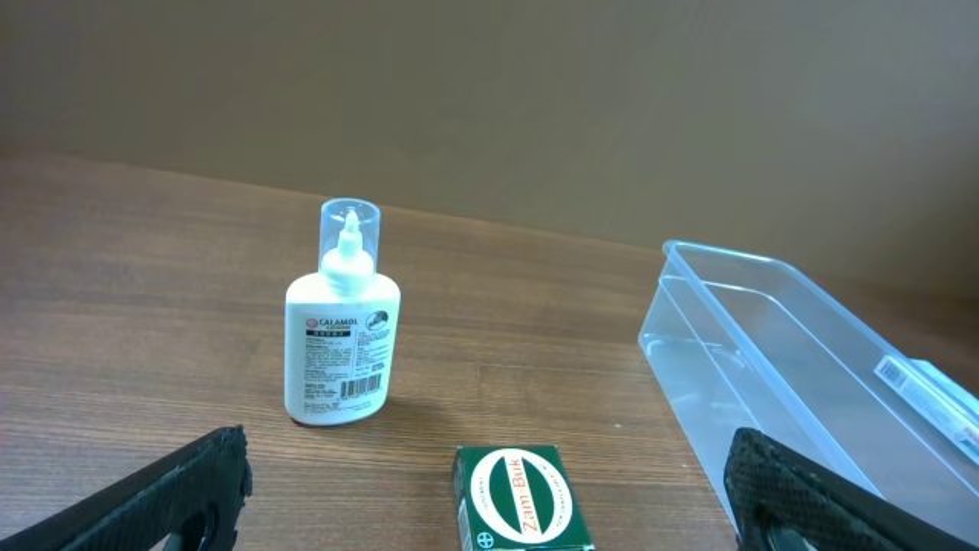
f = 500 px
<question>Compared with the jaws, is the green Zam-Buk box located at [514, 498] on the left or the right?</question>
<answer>Right.</answer>
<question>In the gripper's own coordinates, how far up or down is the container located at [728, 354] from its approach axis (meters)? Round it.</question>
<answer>Down by 0.12 meters.</answer>
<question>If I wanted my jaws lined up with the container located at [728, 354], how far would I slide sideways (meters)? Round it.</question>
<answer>Right by 0.16 meters.</answer>
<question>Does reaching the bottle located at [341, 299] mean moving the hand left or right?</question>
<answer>Left.</answer>
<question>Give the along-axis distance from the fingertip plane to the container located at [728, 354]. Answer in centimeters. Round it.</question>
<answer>~21 centimeters.</answer>
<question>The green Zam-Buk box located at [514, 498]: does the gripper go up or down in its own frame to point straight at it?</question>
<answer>Down.</answer>
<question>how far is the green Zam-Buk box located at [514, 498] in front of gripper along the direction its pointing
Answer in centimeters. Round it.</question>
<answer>~11 centimeters.</answer>
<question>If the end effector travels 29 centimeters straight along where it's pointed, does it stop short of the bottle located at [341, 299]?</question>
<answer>No.</answer>
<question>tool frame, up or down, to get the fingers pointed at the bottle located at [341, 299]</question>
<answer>Down.</answer>
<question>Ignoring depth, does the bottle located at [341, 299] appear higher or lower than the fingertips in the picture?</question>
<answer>Higher.</answer>
